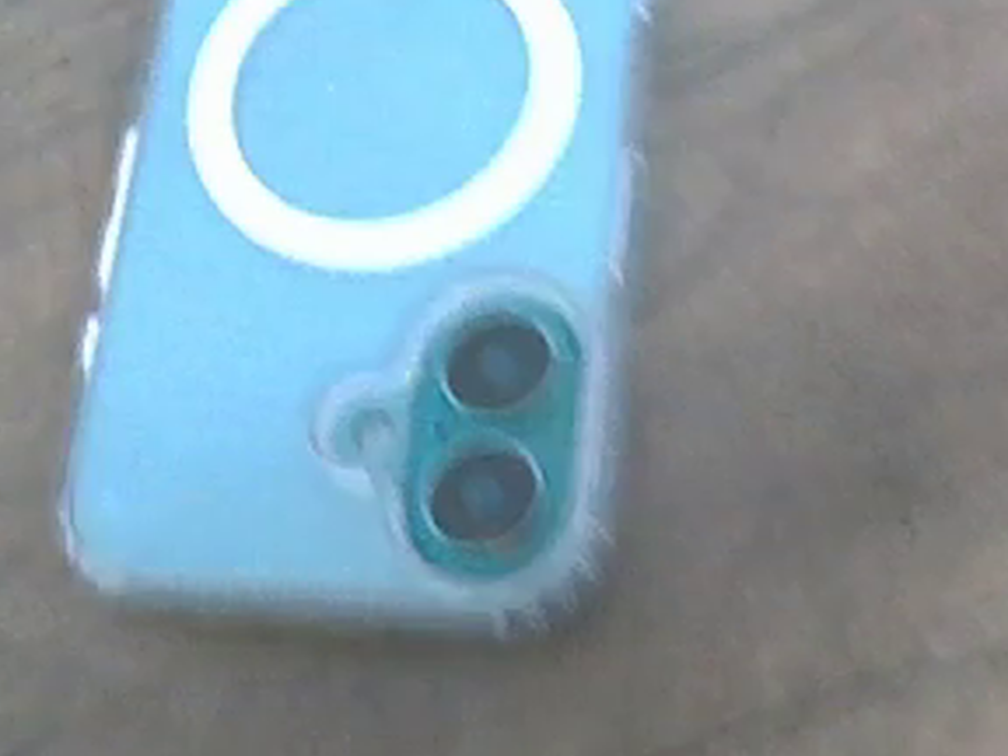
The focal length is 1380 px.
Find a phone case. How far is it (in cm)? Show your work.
Position in the image: (351, 337)
Opposite edges: (135, 124), (634, 164)
Size in the image = sqrt((634 - 135)^2 + (164 - 124)^2) = 501 px
Physical size: about 7.3 cm
Depth = focal length * physical size / size in the image = 1380 * 7.3 / 501 = 20.1 cm
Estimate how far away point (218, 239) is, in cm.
19.0
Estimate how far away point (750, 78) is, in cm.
19.9
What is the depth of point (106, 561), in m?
0.179
